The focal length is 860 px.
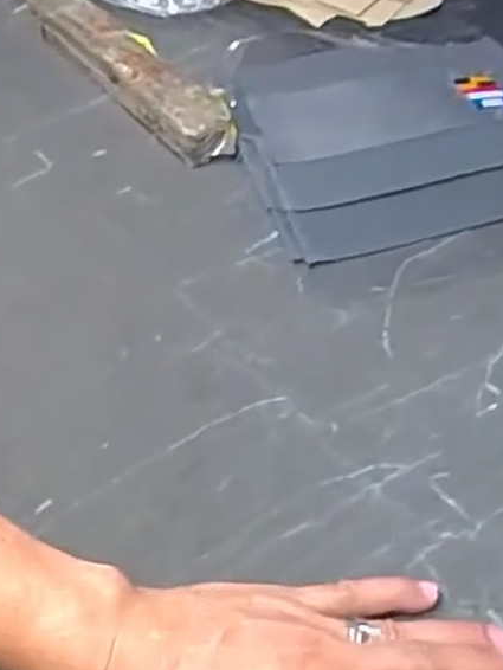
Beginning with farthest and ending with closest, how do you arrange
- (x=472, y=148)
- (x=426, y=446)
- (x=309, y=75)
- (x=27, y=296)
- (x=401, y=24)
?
(x=401, y=24), (x=309, y=75), (x=472, y=148), (x=27, y=296), (x=426, y=446)

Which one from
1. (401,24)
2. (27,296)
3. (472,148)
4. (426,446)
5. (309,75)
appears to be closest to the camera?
(426,446)

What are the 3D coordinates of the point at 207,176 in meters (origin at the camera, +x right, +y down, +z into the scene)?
(-0.031, -0.112, 0.613)

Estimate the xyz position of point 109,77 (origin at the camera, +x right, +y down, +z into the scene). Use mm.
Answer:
(-110, -199, 663)

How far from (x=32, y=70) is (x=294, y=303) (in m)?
0.330

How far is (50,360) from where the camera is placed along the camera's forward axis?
1.651ft

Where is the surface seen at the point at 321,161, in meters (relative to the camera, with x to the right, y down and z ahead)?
(0.048, -0.119, 0.598)

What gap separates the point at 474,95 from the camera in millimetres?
658

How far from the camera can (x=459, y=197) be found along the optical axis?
0.580 meters

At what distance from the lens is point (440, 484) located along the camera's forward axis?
43.7 centimetres

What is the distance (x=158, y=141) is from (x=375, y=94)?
167 mm

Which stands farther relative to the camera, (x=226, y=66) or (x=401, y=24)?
(x=401, y=24)

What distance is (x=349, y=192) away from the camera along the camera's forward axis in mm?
578

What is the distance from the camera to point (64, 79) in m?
0.687

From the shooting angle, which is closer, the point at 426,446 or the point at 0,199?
the point at 426,446

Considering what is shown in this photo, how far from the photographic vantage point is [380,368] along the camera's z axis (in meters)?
0.487

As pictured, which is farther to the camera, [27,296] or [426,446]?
[27,296]

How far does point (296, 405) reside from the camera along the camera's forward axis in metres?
0.471

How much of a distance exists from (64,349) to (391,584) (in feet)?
0.779

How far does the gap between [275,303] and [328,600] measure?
0.655 ft

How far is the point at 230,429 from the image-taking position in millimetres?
464

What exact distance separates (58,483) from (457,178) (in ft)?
1.105

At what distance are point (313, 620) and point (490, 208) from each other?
1.049 feet
